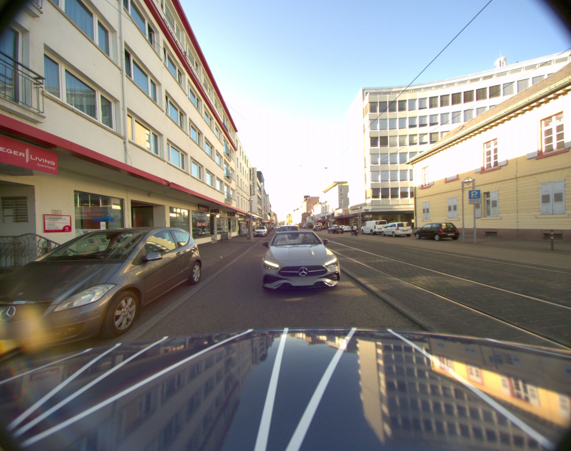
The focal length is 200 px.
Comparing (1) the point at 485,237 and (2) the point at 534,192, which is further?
(1) the point at 485,237

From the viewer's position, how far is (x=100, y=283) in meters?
2.83

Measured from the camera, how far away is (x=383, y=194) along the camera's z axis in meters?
41.6

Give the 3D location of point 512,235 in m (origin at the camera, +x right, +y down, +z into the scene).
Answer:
(16.24, 0.54, 14.41)

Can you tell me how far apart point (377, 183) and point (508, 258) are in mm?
30816

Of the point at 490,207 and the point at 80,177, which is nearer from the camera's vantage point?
the point at 80,177

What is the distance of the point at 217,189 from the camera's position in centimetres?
2131

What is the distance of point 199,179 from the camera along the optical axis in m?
16.9

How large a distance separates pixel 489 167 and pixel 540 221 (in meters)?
5.79

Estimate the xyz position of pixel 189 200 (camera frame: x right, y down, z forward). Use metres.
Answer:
(-6.10, -1.71, 12.55)

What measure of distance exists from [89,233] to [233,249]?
825 cm

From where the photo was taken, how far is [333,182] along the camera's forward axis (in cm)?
6277

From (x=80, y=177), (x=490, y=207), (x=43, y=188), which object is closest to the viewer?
(x=43, y=188)

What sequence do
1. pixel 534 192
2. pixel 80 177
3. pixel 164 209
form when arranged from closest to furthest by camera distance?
1. pixel 80 177
2. pixel 164 209
3. pixel 534 192

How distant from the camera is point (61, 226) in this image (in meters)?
5.91

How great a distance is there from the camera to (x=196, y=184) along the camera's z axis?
1542 cm

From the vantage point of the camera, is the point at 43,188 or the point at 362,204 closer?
the point at 43,188

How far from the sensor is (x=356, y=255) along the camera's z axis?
32.4 ft

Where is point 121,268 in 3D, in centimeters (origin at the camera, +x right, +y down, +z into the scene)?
(-259, 64, 315)

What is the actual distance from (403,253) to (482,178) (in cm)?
1297

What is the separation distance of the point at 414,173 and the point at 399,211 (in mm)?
12361

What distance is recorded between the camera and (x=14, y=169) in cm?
386

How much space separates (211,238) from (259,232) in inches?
469
